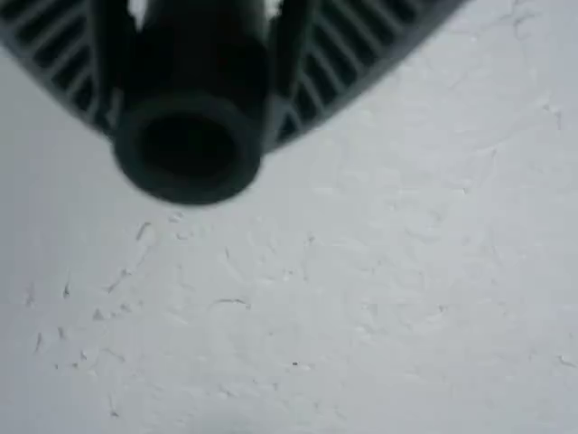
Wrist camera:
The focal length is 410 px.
**What is the Euclidean distance between the spot at pixel (523,145) and the spot at pixel (418,86)? Give it in m. Use a full sentence.**
The spot at pixel (523,145) and the spot at pixel (418,86) sit about 0.066 metres from each other.

**Say the depth of the spot at pixel (372,305). Give it in m. Use a full sentence.**
The depth of the spot at pixel (372,305) is 0.227 metres.

**How far is the spot at pixel (523,145) from where the picture was taken? Give it in m. Use a full sentence.**
The distance between the lens and the spot at pixel (523,145) is 0.224 metres.

**what depth is the spot at pixel (418,86) at
Give it in m. Use a full sentence.**
From the lens, the spot at pixel (418,86) is about 0.225 metres away.

**Depth estimate for the spot at pixel (54,380), please. Give it in m. Use a full sentence.**
The camera depth at the spot at pixel (54,380) is 0.247 metres.

**Based on this photo, what's the distance between the spot at pixel (415,217) and the spot at pixel (54,380)? Give it in m. Use a full sentence.**
The spot at pixel (54,380) lies at a distance from the spot at pixel (415,217) of about 0.236 metres.

**How far back from the lens is the spot at pixel (415,217)? Give it in m. Use a full sentence.**
Measured from the camera, the spot at pixel (415,217) is 0.229 metres away.

